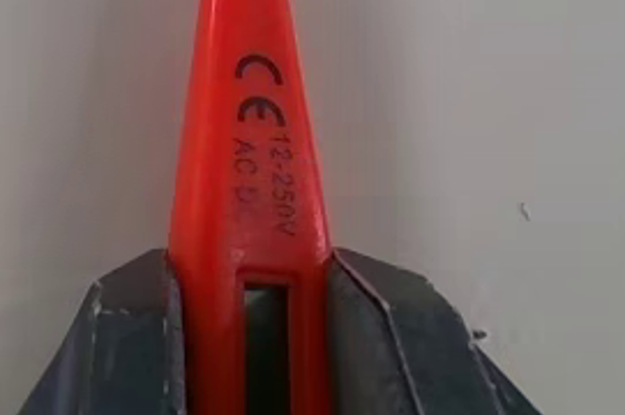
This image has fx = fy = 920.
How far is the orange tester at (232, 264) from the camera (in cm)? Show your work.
Physical span ≈ 1.5 cm
Endpoints: (171, 267), (326, 261)
Span in the image = √((326 - 171)² + (267 - 261)²) = 155 px
Depth = focal length × physical span / span in the image = 920 × 1.5 / 155 = 8.9 cm
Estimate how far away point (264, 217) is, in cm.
9.1
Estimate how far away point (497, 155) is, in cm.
11.7
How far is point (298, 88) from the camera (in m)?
0.098
